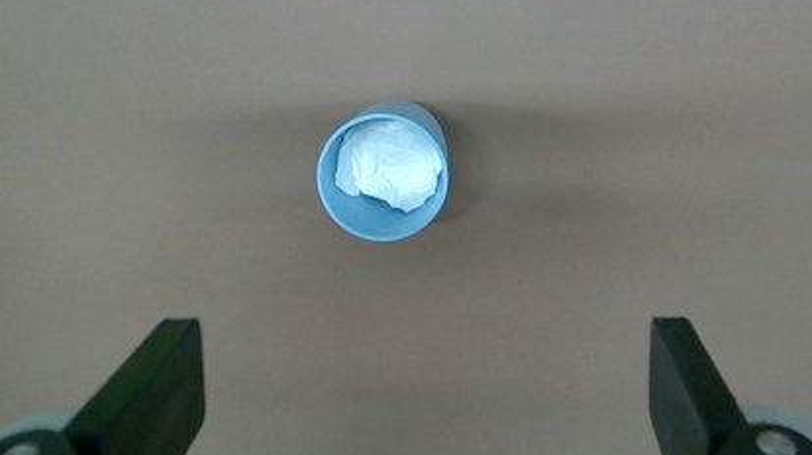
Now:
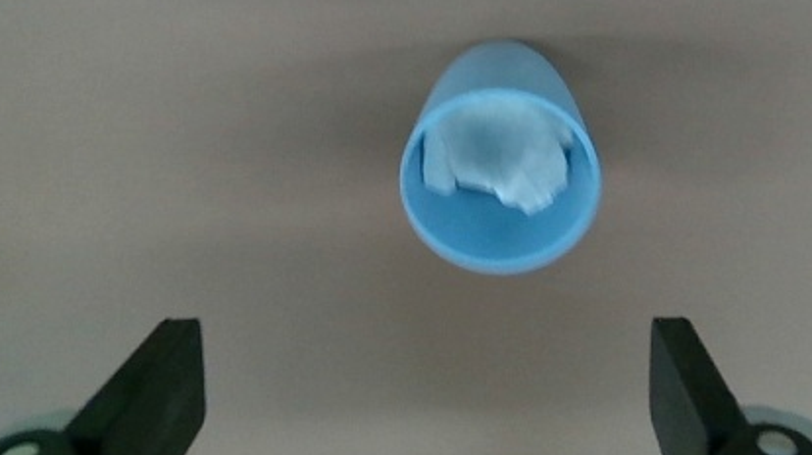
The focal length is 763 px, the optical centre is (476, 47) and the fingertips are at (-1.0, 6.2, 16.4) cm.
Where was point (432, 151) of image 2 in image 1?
[343, 160]
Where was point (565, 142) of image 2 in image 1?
[435, 163]
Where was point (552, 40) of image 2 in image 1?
[440, 105]
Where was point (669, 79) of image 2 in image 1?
[522, 139]
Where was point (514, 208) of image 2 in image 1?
[397, 208]
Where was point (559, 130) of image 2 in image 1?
[431, 154]
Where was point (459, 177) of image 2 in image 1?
[360, 180]
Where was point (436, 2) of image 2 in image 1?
[360, 70]
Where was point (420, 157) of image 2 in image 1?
[334, 163]
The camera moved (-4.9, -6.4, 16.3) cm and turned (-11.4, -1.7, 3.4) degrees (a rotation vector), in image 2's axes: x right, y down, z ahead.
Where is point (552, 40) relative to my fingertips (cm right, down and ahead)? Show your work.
Match in image 1: (440, 105)
Lens distortion: small
With the camera's turn undone = (440, 105) rotated by (11.4, 1.7, -3.4) degrees = (462, -46)
Disparity in x = 462 − 552 = -90 px
Pixels from centre = 462 − 476 = -14 px
Depth = (focal length × move right − pixels from centre × move ahead) ÷ disparity = (763 × (-4.9) − (-14) × 16.3) ÷ (-90) = (-3738.7 − (-228.2)) ÷ (-90) = -3510.5 ÷ (-90) = 39.0 cm
Right of the camera = (x − centre x) × depth ÷ focal length = (552 − 476) × 39.0 ÷ 763 = 3.9 cm
Down from the camera = (y − centre y) × depth ÷ focal length = (40 − 47) × 39.0 ÷ 763 = -0.4 cm
Offset = (right, down, depth) − fingertips = (3.9, -0.4, 39.0) − (-1.0, 6.2, 16.4) = (4.9, -6.6, 22.6) cm
If I closed now, would that point be between the fingertips? no
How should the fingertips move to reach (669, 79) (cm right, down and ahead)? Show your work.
Match in image 1: (522, 139)
Lens distortion: small
With the camera's turn undone = (522, 139) rotated by (11.4, 1.7, -3.4) degrees = (545, -17)
Disparity in x = 545 − 669 = -124 px
Pixels from centre = 545 − 476 = 69 px
Depth = (focal length × move right − pixels from centre × move ahead) ÷ disparity = (763 × (-4.9) − 69 × 16.3) ÷ (-124) = (-3738.7 − 1124.7) ÷ (-124) = -4863.4 ÷ (-124) = 39.2 cm
Right of the camera = (x − centre x) × depth ÷ focal length = (669 − 476) × 39.2 ÷ 763 = 9.9 cm
Down from the camera = (y − centre y) × depth ÷ focal length = (79 − 47) × 39.2 ÷ 763 = 1.6 cm
Offset = (right, down, depth) − fingertips = (9.9, 1.6, 39.2) − (-1.0, 6.2, 16.4) = (10.9, -4.6, 22.8) cm
If I closed now, would that point be between the fingertips? no
